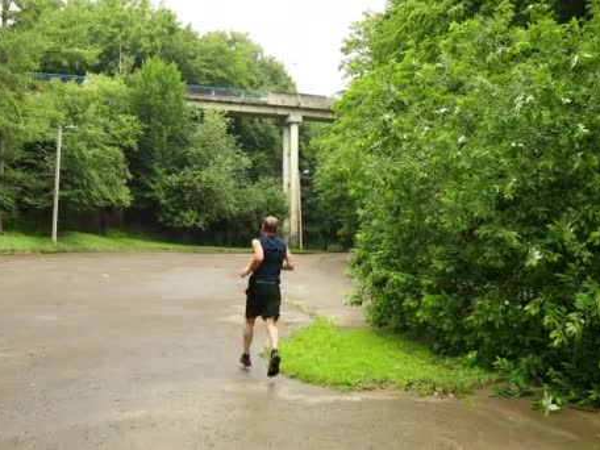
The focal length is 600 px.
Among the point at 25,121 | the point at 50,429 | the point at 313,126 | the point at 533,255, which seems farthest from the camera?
the point at 313,126

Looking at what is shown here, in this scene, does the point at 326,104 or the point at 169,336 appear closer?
the point at 169,336

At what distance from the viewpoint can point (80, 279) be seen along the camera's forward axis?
17.1 metres

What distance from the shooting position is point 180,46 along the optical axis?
59616 mm

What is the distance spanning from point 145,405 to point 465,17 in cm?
1161

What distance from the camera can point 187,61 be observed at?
6007 cm

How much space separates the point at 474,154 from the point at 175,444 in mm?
4549

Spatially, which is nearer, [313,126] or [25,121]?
[25,121]

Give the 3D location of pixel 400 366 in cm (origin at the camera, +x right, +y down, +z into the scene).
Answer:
(125, 176, 746)

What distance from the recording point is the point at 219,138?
148 ft

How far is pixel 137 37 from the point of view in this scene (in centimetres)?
5714

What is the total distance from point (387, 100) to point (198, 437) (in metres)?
6.23

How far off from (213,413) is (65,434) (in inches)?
52.4

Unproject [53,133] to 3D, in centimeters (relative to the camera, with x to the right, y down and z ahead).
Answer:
(-1420, -527, 3407)

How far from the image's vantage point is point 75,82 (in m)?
39.2

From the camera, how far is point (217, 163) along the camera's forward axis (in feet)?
145

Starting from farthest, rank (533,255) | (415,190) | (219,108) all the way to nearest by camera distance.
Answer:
(219,108)
(415,190)
(533,255)

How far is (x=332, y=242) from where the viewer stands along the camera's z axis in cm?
5980

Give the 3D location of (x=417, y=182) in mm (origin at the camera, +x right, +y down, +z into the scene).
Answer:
(1655, -602, 8425)

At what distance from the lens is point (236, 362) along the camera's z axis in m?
7.77

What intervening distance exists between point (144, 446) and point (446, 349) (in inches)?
188

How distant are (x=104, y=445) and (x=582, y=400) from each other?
4946mm
